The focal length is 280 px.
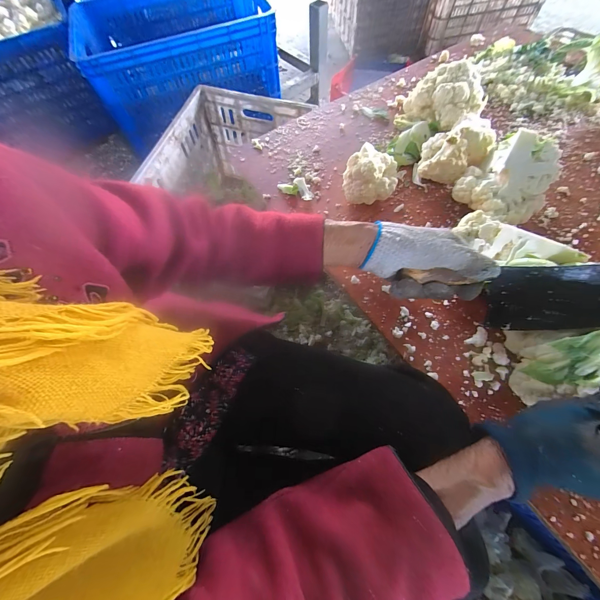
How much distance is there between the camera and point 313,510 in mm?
244

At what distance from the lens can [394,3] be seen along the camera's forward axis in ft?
3.64

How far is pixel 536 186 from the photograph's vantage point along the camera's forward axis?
0.42 meters

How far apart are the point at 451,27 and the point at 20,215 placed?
165.9 centimetres

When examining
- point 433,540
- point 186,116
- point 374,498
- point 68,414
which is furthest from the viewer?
point 186,116

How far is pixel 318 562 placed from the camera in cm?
21.2

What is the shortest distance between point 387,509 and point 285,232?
0.907 feet

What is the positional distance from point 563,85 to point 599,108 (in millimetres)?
83

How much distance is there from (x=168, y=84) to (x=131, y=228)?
77.0 centimetres

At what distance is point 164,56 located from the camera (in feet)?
2.29

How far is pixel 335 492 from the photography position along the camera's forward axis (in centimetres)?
25.1

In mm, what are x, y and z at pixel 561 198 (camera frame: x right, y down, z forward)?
(437, -169, 474)

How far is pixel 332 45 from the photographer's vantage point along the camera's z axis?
1.33 metres

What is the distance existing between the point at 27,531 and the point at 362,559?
8.09 inches

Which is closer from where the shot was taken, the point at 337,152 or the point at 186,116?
the point at 337,152

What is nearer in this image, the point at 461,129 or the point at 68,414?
the point at 68,414

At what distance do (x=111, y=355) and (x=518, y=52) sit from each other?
92.0cm

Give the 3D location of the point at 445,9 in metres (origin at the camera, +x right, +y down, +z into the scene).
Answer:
(0.559, -1.112, 1.087)

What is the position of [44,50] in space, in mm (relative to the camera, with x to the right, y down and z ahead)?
(-672, -657, 746)

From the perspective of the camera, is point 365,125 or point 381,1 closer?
point 365,125

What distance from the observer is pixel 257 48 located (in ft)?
2.42

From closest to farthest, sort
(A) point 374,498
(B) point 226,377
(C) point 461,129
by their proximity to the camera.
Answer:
(A) point 374,498 < (B) point 226,377 < (C) point 461,129

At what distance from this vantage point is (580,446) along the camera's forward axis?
22.7 cm
